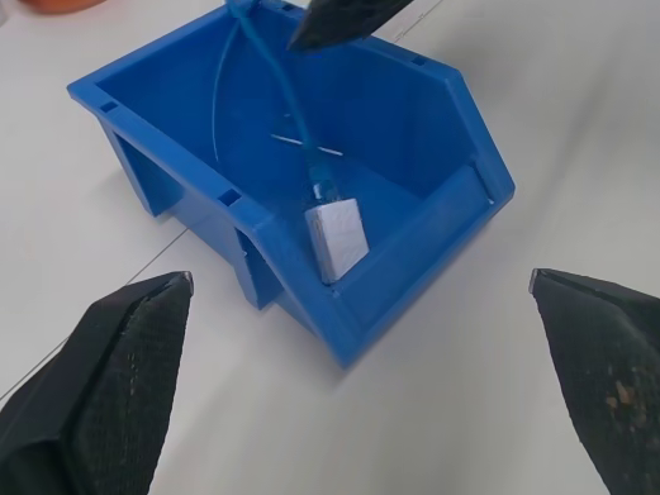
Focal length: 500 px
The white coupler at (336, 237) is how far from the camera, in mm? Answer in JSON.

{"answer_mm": 215}

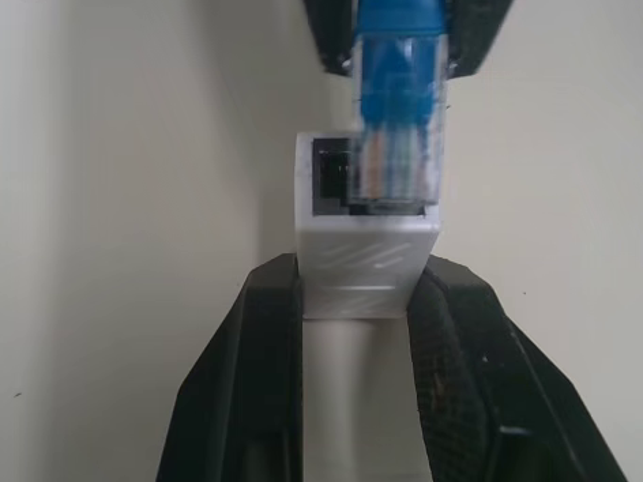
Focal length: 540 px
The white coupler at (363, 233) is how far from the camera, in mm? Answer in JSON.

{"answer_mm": 73}

